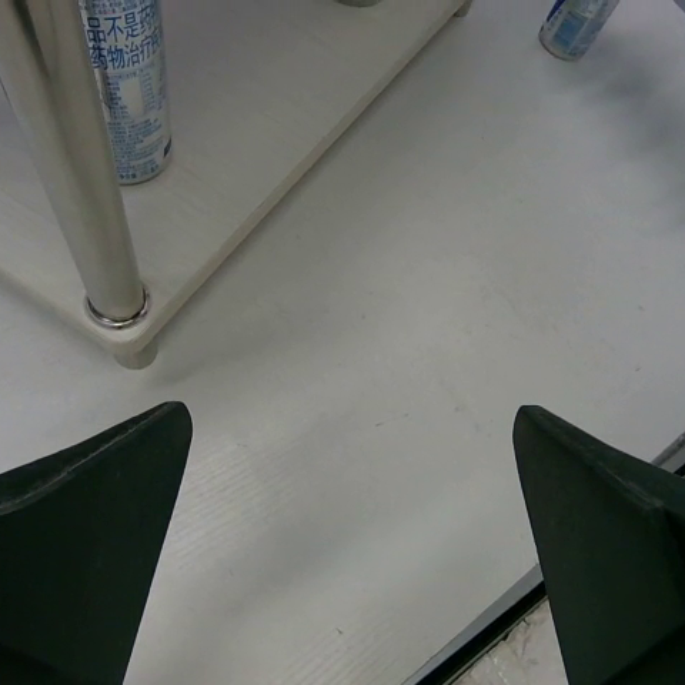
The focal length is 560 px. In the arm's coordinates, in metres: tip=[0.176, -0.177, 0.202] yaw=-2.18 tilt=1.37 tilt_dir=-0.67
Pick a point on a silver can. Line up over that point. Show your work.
Silver can: at (123, 29)
Going straight down, the gripper lands at: (276, 530)
Offset right in the picture ≈ -0.092 m
Offset up in the picture ≈ 0.162 m
Picture right, in the arm's axes = (cos(yaw), sin(yaw)) = (cos(-2.18), sin(-2.18)) = (-0.572, -0.820)
Picture up, in the arm's axes = (-sin(yaw), cos(yaw)) = (0.820, -0.572)
Move = offset right × picture right + offset up × picture up = -0.092 × (-0.572, -0.820) + 0.162 × (0.820, -0.572) = (0.185, -0.017) m
New position = tip + move = (0.176, -0.177) + (0.185, -0.017) = (0.361, -0.194) m
Distance to move = √(0.185² + (-0.017)²) = 0.186 m
Lined up to begin with (within 0.02 m)? 0.186 ≥ 0.02, so no
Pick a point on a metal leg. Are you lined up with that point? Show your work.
Metal leg: at (33, 39)
Going straight down, the gripper lands at: (276, 530)
Offset right in the picture ≈ -0.088 m
Offset up in the picture ≈ 0.072 m
Picture right, in the arm's axes = (cos(yaw), sin(yaw)) = (cos(-2.18), sin(-2.18)) = (-0.572, -0.820)
Picture up, in the arm's axes = (-sin(yaw), cos(yaw)) = (0.820, -0.572)
Move = offset right × picture right + offset up × picture up = -0.088 × (-0.572, -0.820) + 0.072 × (0.820, -0.572) = (0.109, 0.031) m
New position = tip + move = (0.176, -0.177) + (0.109, 0.031) = (0.285, -0.146) m
Distance to move = √(0.109² + 0.031²) = 0.113 m
Lined up (within 0.02 m)? 0.113 ≥ 0.02, so no
